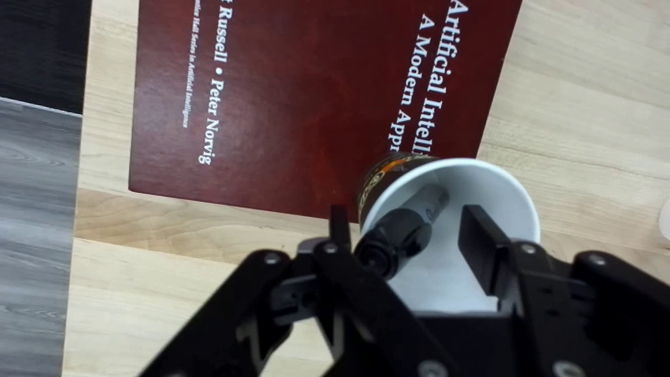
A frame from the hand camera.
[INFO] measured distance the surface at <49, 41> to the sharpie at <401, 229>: 123.0 cm
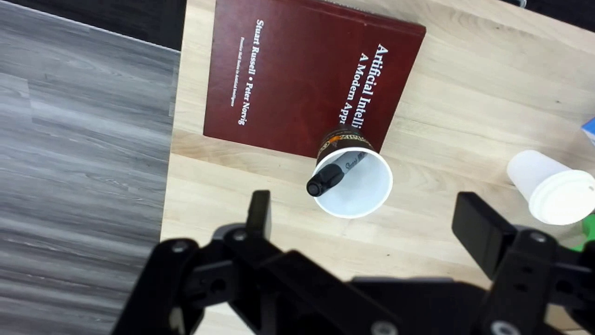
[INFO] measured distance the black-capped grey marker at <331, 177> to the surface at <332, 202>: 5.5 cm
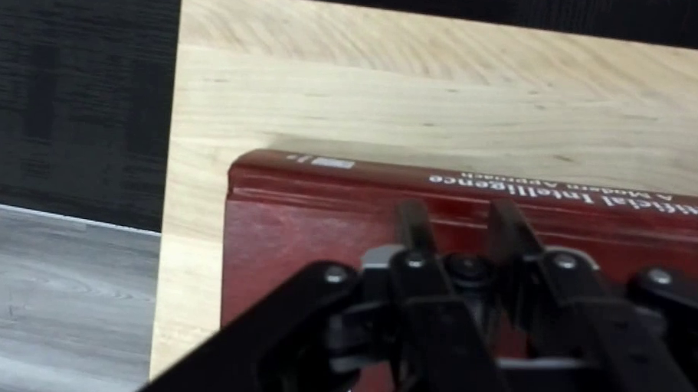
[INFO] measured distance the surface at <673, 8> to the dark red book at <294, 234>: 101.9 cm
